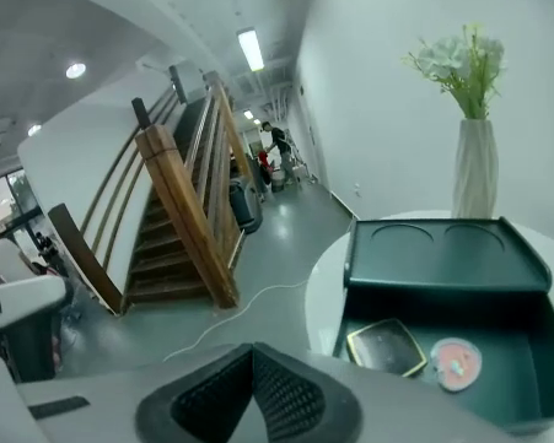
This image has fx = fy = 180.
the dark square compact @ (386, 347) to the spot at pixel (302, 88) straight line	12 ft.
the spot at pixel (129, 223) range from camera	6 ft.
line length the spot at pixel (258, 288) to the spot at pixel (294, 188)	10 ft.
